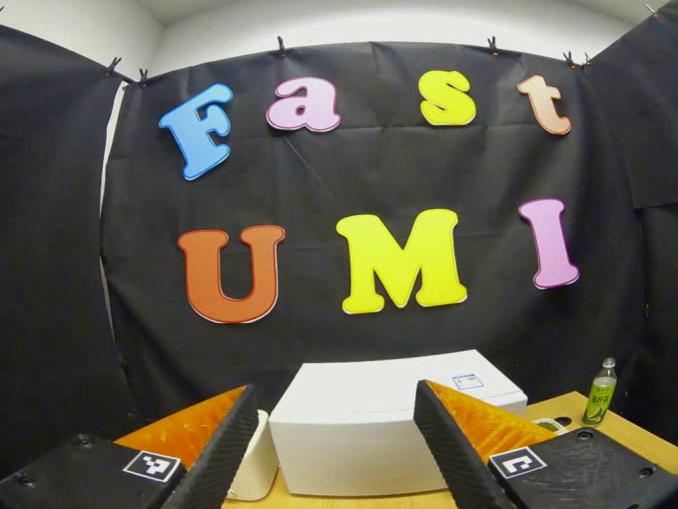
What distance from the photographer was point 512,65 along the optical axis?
0.84 m

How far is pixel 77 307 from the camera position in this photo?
24.95 inches

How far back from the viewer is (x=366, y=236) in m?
0.82

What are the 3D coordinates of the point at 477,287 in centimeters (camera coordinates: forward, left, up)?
(79.3, -37.1, -10.1)

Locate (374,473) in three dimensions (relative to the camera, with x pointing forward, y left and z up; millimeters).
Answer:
(377, -54, -379)

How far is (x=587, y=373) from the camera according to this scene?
2.344 ft

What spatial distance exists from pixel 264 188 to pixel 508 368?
2.959 ft

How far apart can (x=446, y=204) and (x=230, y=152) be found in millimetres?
635

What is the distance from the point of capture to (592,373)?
0.71m

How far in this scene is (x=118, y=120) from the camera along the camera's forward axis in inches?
31.68

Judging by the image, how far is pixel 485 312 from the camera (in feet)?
2.56

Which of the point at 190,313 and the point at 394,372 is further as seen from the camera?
the point at 190,313

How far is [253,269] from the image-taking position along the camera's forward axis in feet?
2.66

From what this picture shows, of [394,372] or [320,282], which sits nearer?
[394,372]

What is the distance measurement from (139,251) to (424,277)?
0.80 metres

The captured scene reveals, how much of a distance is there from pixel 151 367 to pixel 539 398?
116.9cm
